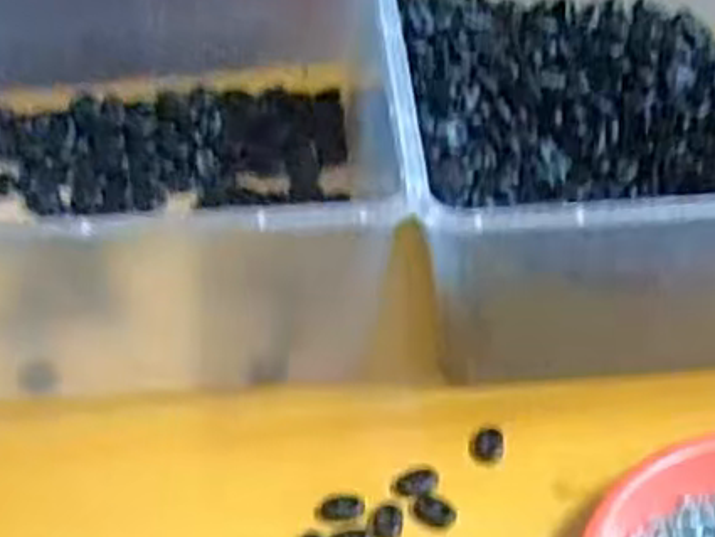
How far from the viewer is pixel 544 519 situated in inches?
20.68

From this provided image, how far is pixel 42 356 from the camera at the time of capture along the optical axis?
598 millimetres

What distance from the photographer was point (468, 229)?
0.475m

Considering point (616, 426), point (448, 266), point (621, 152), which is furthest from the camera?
point (621, 152)

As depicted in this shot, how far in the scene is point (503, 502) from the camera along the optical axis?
0.533m

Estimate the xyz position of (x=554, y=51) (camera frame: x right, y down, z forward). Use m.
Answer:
(0.128, -0.139, 0.709)

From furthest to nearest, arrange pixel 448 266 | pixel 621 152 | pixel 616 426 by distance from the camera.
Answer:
pixel 621 152 → pixel 616 426 → pixel 448 266

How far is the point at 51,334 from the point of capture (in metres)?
0.607

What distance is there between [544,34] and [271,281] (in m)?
0.247

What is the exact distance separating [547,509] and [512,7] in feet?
1.125

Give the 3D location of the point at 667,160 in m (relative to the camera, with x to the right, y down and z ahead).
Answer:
(0.191, -0.066, 0.670)

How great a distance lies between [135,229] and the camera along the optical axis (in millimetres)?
664

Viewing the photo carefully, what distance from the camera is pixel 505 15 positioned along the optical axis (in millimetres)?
713

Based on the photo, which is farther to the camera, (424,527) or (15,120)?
(15,120)

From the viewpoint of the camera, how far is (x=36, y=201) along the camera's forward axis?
70.4 centimetres

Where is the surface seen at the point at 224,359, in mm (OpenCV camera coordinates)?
(-74, 51, 599)

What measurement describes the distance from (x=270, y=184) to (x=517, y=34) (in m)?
0.187

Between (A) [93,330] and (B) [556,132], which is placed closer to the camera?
(A) [93,330]

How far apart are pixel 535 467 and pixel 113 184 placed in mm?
335

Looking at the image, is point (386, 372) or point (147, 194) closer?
point (386, 372)

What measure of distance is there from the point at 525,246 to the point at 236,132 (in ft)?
0.993

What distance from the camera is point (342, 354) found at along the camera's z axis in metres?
0.596
